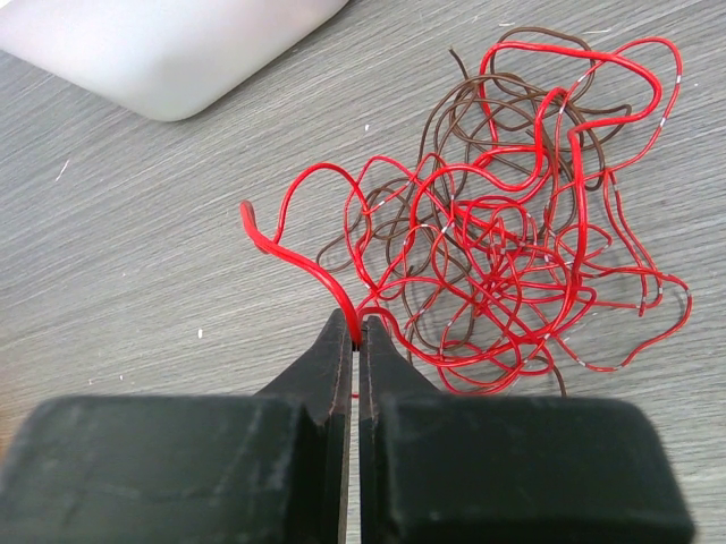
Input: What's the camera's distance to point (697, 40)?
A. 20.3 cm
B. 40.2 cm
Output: A
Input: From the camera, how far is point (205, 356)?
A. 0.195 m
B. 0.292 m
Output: B
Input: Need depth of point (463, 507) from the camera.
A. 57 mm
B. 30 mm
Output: B
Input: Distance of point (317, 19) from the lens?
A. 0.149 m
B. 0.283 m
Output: B
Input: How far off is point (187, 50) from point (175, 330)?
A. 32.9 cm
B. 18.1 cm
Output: B
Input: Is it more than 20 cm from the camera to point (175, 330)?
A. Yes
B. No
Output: A
